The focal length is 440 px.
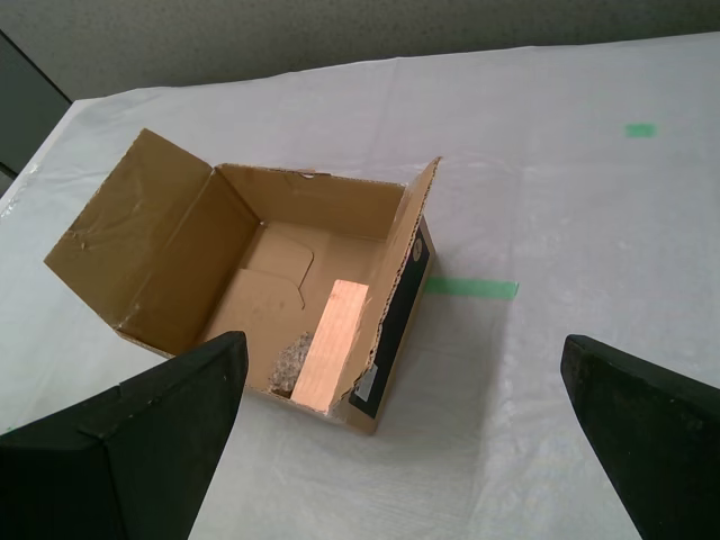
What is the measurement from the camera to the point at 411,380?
404 mm

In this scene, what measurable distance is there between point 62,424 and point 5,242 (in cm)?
83.9

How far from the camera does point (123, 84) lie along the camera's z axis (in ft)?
3.21

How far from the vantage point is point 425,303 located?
43.9 centimetres

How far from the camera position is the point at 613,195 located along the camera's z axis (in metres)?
0.44

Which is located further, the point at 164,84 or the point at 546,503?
the point at 164,84

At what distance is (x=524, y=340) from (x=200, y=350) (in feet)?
1.16

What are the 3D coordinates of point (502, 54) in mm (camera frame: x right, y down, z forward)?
(182, -296, 589)

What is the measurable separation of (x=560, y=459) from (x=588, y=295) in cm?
15.0

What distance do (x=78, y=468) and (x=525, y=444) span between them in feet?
1.18

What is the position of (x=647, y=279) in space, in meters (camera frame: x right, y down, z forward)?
(0.255, 0.006, 0.395)

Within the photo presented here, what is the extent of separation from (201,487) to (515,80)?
59.6cm

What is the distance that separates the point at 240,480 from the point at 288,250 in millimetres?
248

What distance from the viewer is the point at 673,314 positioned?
1.230 ft

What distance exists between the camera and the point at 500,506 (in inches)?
13.20

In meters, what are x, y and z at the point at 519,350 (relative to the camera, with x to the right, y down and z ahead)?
(0.136, 0.070, 0.391)

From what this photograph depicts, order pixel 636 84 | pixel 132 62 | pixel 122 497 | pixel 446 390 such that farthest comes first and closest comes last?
pixel 132 62 → pixel 636 84 → pixel 446 390 → pixel 122 497

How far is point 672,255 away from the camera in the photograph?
399 millimetres

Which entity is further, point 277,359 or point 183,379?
point 277,359

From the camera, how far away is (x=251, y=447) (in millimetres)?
415

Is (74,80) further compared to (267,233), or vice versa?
(74,80)

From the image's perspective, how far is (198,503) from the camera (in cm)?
8.4

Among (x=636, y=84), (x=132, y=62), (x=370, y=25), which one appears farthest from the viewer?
(x=132, y=62)
